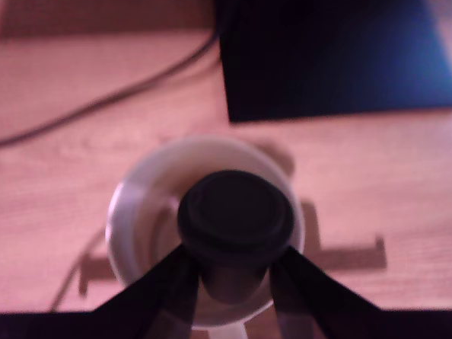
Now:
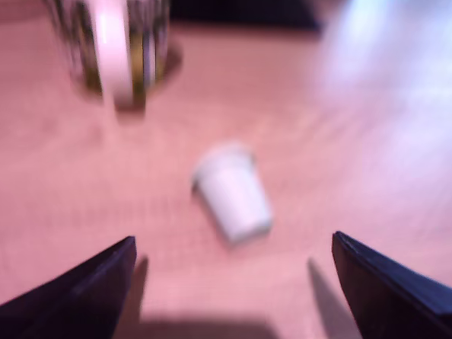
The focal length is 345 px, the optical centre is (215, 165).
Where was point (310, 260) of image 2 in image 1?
out of view
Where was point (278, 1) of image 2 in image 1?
[395, 63]
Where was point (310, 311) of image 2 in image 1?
out of view
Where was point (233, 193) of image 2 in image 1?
out of view
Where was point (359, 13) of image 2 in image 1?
out of view
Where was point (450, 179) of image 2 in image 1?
out of view
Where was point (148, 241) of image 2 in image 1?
out of view
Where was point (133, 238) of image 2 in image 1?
on the gripper
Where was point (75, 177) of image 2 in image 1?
out of view
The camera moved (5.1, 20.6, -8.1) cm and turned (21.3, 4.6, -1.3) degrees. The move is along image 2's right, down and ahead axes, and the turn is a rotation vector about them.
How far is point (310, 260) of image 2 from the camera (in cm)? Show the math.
In image 1: out of view, so can't triangulate
Depth ≈ 16.9 cm
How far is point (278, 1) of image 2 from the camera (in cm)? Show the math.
In image 1: (395, 63)
Lens distortion: small
Corrected for the turn = (395, 63) rotated by (-21.3, -4.6, 1.3) degrees = (356, 199)
Parallax in y = 199 − 1 = 198 px
Pixels from centre = 199 − 165 = 34 px
Depth = (focal length × move down − pixels from centre × move ahead) / parallax = (345 × 20.6 − 34 × (-8.1)) / 198 = (7107 − (-275.4)) / 198 = 7382.4 / 198 = 37.3 cm
